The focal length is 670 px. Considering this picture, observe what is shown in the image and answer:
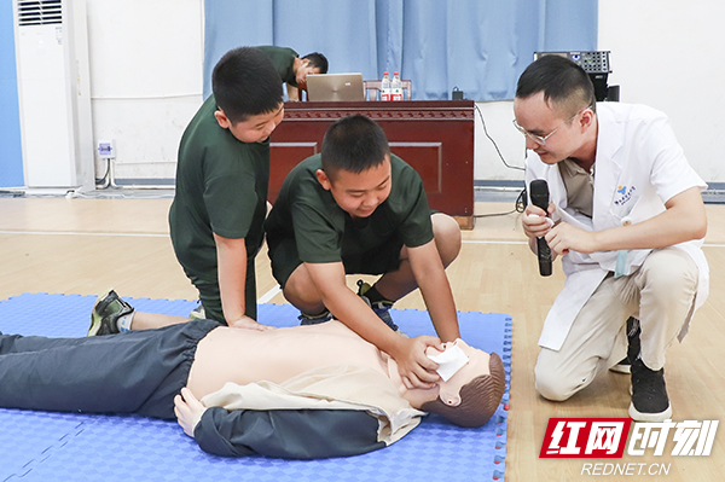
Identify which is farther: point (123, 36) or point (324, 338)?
point (123, 36)

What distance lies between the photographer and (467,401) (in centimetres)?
130

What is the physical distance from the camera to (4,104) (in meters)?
5.80

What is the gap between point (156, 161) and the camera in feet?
19.9

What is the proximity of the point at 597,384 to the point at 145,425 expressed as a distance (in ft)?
3.52

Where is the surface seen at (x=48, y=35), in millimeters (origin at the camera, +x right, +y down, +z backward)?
(-2641, -1730, -5621)

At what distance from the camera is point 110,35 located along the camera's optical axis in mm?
5988

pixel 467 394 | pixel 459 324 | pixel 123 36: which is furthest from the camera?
pixel 123 36

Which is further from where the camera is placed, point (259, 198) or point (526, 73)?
point (259, 198)

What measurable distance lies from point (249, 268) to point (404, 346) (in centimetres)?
68

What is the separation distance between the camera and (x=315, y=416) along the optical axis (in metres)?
1.25

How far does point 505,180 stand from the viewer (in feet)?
17.8

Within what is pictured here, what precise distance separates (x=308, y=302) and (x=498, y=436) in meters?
0.67

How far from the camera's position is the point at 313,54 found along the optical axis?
2.83 metres

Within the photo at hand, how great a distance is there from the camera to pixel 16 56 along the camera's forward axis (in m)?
5.68

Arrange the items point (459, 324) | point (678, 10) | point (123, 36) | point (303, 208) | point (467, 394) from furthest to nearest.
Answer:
point (123, 36) → point (678, 10) → point (459, 324) → point (303, 208) → point (467, 394)

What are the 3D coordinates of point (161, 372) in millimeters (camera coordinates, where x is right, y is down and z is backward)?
(-412, 269, -1365)

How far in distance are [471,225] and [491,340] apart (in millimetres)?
2017

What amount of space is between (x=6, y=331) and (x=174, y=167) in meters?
4.18

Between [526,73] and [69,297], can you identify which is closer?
[526,73]

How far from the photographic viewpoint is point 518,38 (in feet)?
16.5

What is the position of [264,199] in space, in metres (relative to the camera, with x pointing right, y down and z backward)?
(-0.26, -0.11, -1.80)

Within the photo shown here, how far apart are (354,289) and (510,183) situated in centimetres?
321
